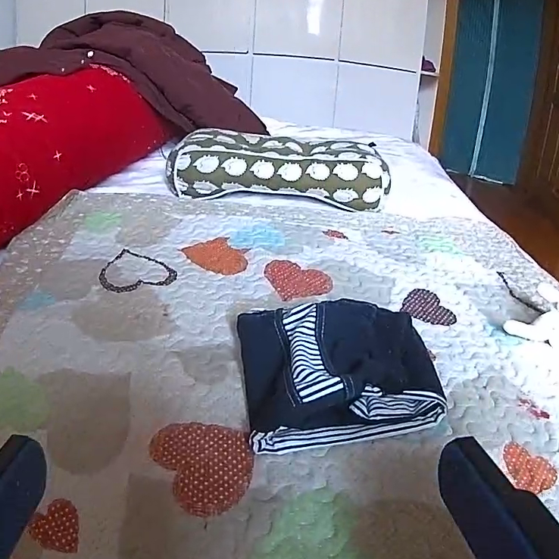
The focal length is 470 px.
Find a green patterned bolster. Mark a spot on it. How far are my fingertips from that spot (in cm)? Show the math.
Where the fingertips would meet: at (241, 423), depth ≈ 13.1 cm
Green patterned bolster: at (279, 173), depth ≈ 82.7 cm
Ahead = object depth − fingertip depth = 82.7 − 13.1 = 69.6 cm
Right of the fingertips ≈ 6.8 cm
Down from the fingertips ≈ -27.0 cm
Total distance = √(ahead² + right² + down²) = √(69.6² + 6.8² + (-27.0)²) = 75.0 cm
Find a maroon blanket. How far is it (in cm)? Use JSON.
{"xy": [126, 54], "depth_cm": 92.1}
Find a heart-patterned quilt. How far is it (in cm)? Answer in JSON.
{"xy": [110, 520], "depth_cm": 30.0}
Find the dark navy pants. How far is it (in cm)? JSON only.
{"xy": [336, 373], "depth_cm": 37.8}
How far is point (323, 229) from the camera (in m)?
0.74
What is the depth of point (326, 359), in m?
0.39
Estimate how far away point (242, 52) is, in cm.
205.4
